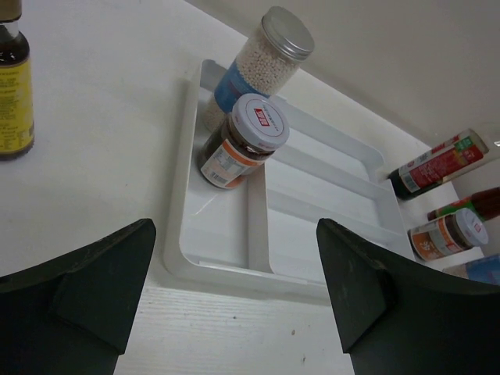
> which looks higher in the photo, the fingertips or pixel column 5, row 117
pixel column 5, row 117
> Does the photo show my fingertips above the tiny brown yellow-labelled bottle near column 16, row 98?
no
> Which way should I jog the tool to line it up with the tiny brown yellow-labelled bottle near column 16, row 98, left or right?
left
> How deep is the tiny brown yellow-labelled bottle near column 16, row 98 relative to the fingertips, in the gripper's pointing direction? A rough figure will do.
9 centimetres
